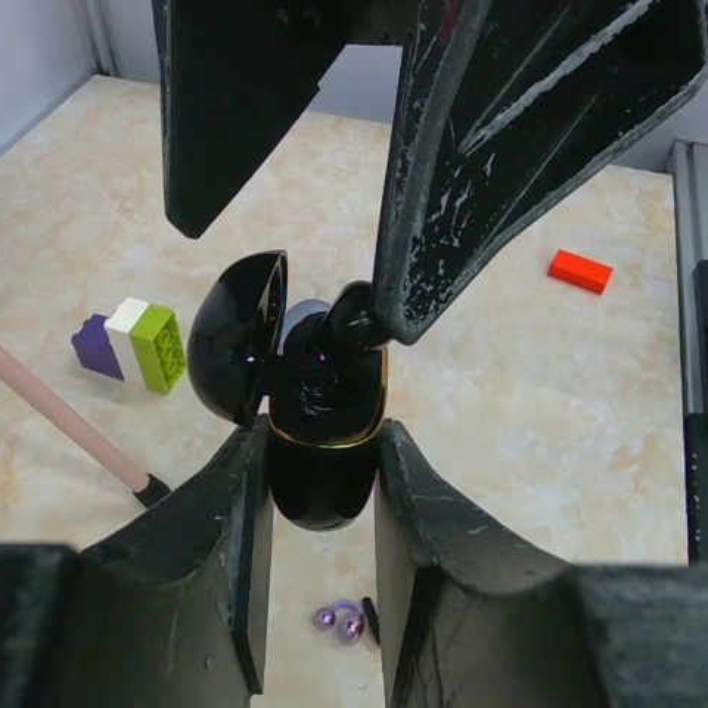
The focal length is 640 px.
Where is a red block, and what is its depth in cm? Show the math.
Location: (574, 269)
Endpoints: (553, 261), (607, 281)
Apparent size = sqrt((607 - 553)^2 + (281 - 261)^2) = 58 px
True size ≈ 4.9 cm
Distance = focal length * true size / apparent size = 640 * 4.9 / 58 = 54.1 cm
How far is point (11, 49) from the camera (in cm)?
72.0
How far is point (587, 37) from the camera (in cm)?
11.0
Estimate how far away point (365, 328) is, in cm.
12.7
